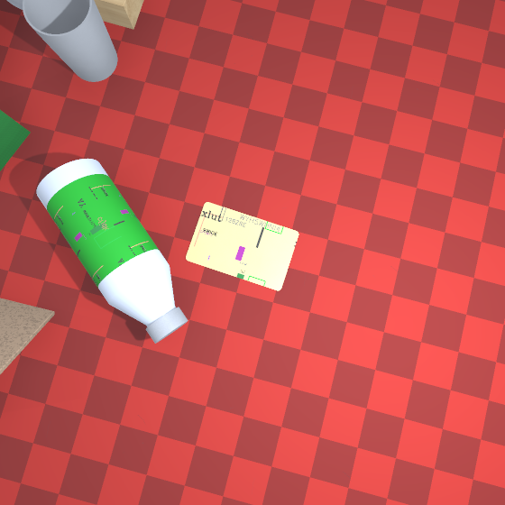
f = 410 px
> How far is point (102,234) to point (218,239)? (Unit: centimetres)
10
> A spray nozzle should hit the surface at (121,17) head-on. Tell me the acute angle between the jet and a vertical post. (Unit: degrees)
90
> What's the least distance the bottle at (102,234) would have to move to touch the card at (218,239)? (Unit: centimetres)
2
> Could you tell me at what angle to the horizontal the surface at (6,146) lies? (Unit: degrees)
90
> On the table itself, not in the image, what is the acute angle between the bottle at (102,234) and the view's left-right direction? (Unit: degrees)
55
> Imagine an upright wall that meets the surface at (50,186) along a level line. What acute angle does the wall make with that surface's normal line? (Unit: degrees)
21
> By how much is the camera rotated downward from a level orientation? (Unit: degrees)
84
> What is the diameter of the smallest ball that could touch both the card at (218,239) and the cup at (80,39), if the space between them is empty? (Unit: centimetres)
14
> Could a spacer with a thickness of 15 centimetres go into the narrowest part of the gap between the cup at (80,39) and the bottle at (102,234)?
nope
